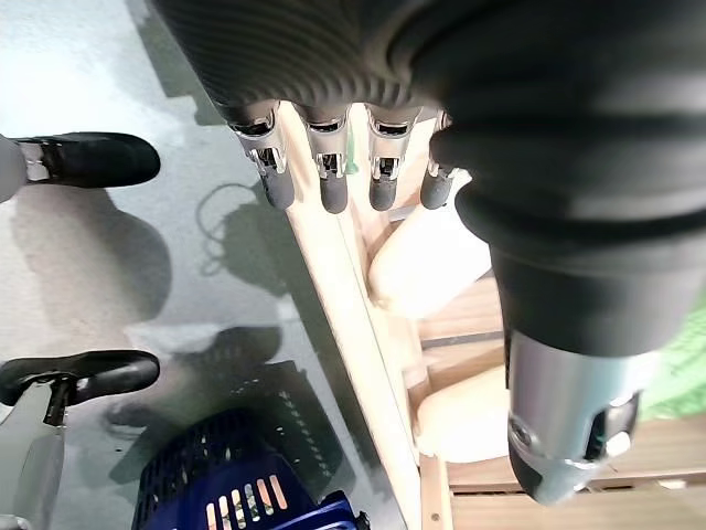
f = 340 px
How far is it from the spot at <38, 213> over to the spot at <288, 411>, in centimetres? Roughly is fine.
Approximately 58 cm.
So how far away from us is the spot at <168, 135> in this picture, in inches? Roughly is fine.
22 in or so.
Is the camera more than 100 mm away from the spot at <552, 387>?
no
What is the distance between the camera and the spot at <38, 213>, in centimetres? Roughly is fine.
Its depth is about 55 cm.
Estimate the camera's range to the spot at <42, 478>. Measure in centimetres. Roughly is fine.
Estimated at 34 cm.
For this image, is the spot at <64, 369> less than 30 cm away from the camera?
no
